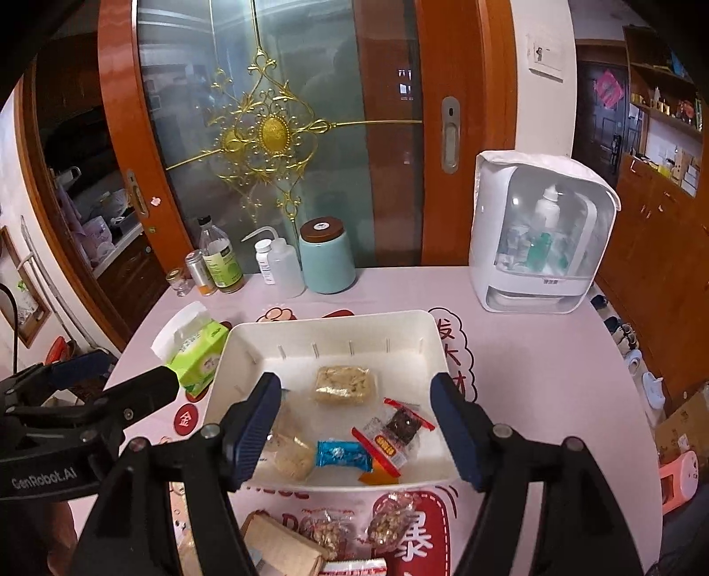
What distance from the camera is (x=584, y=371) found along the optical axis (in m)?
0.349

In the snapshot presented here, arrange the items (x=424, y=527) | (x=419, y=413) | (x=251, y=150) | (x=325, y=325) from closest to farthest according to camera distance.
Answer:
(x=424, y=527), (x=419, y=413), (x=325, y=325), (x=251, y=150)

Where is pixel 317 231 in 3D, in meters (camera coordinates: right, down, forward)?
(-0.072, -0.139, 0.499)

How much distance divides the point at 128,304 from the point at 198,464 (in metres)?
1.545

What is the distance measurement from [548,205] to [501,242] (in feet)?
0.391

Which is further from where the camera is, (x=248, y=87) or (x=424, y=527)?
(x=248, y=87)

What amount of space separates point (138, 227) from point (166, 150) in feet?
3.551

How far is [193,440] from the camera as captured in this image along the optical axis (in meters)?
0.069

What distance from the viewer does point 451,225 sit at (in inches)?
21.81

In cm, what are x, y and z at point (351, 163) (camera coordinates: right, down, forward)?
(-0.7, -28.8, 49.8)

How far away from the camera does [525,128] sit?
0.362 meters

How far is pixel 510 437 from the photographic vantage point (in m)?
0.070

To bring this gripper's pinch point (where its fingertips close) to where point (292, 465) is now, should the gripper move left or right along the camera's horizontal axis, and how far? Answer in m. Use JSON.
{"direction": "left", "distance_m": 0.076}

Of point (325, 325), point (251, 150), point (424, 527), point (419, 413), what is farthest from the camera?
point (251, 150)

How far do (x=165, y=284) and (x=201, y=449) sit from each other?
68.66 inches

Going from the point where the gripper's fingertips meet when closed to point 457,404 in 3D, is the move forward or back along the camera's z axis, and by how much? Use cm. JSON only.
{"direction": "back", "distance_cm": 3.8}

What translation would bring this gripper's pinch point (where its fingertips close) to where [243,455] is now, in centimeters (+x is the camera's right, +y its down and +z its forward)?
(-3.7, 1.2, -5.7)

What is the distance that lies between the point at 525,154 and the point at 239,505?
0.652m

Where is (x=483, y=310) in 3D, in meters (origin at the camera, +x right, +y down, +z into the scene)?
(0.250, 0.011, 0.487)

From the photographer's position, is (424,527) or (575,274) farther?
(575,274)

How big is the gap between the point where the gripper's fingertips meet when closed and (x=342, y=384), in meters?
0.258

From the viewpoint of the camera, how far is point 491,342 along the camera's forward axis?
432 mm

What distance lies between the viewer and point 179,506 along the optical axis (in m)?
0.252

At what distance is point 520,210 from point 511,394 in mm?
286

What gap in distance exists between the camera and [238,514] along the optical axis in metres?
0.258

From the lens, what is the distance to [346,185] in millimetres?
533

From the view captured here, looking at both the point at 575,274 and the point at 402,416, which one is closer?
the point at 402,416
